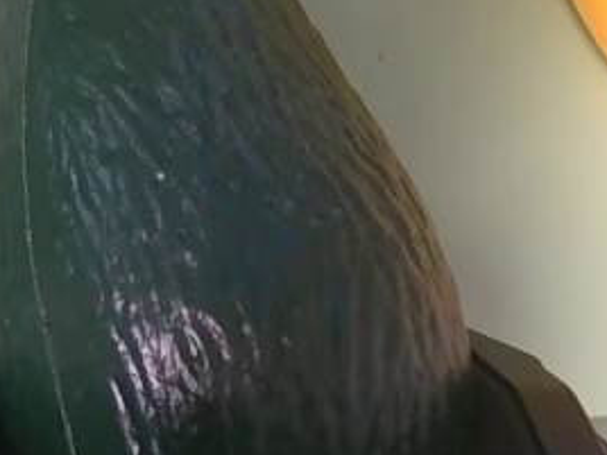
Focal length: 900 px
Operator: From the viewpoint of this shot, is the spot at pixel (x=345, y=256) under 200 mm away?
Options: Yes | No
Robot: Yes
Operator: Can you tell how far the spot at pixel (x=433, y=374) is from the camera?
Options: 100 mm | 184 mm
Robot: 100 mm
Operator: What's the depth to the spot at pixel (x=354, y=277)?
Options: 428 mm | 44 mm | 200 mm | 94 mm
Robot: 94 mm
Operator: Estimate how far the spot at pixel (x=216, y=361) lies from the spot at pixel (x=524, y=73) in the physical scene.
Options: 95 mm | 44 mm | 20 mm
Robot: 95 mm
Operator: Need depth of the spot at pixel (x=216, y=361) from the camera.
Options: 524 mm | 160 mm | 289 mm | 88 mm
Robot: 88 mm
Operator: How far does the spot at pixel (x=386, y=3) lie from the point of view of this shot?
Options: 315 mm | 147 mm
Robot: 147 mm
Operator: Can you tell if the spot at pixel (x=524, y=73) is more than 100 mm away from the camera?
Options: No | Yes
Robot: Yes
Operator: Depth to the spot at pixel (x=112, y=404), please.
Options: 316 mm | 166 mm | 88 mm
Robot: 88 mm
